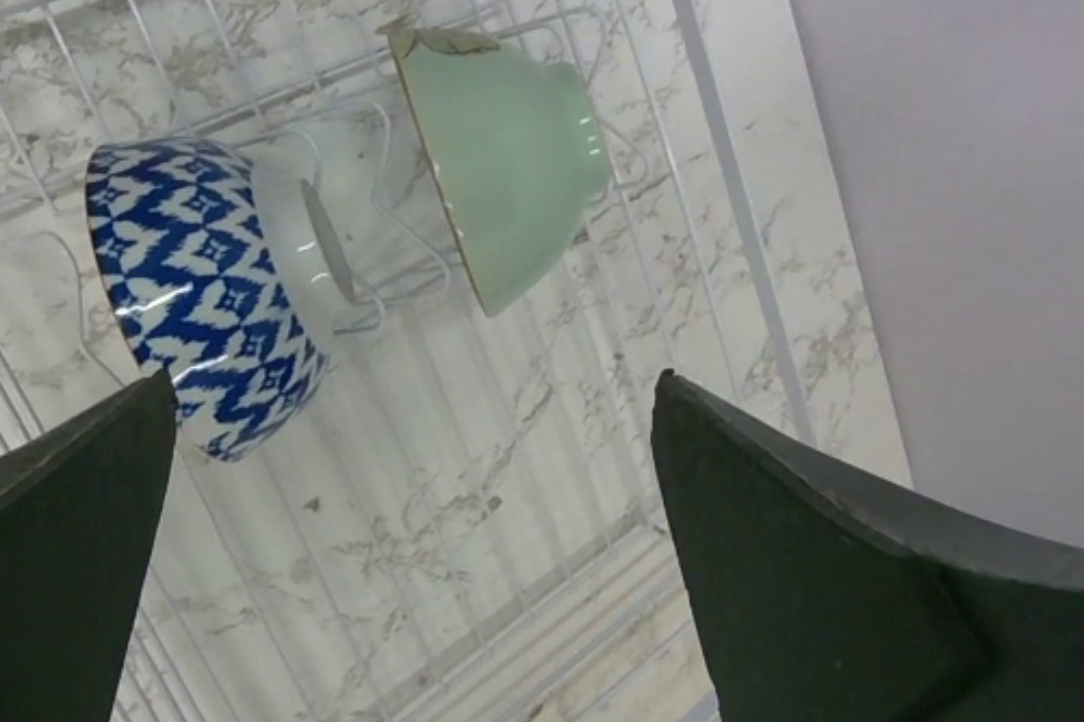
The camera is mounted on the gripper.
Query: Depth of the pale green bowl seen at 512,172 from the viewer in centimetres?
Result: 29.9 centimetres.
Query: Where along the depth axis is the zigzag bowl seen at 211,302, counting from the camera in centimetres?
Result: 24.4 centimetres.
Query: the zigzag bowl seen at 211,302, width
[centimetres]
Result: 4.9 centimetres.
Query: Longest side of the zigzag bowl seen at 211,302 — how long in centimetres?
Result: 10.1 centimetres.
